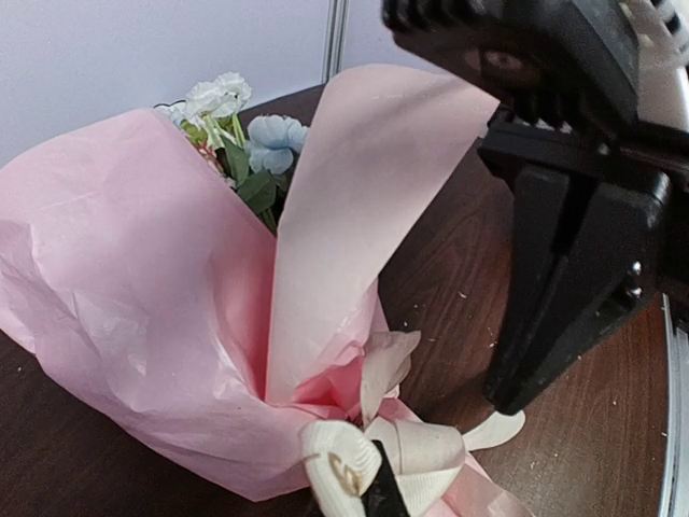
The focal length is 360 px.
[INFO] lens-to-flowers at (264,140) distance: 29 cm
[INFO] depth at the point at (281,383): 13 cm
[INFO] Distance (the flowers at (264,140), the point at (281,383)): 23 cm
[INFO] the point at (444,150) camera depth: 12 cm
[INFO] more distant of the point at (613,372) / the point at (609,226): The point at (613,372)
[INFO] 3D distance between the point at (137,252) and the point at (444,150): 13 cm
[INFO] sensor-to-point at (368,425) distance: 13 cm
